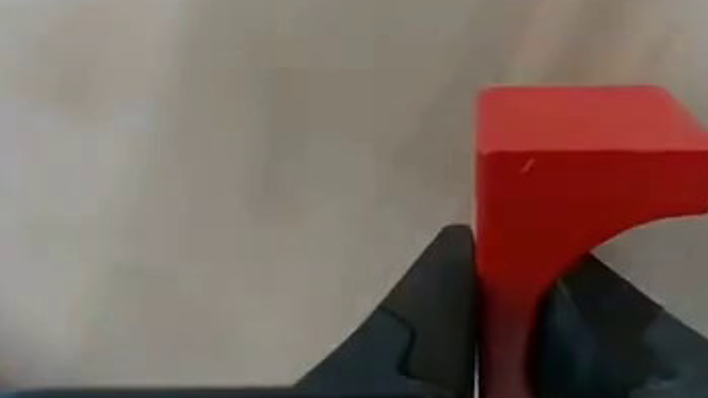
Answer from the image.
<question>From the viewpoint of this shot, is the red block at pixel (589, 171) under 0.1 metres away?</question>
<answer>yes</answer>
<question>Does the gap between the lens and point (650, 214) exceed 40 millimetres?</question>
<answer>yes</answer>
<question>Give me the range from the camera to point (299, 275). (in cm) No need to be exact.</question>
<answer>14 centimetres</answer>
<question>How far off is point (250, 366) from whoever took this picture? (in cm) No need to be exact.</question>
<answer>15 centimetres</answer>
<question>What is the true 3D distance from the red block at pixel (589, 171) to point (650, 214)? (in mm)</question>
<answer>10 millimetres</answer>
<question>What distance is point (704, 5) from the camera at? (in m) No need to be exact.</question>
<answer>0.10 metres</answer>
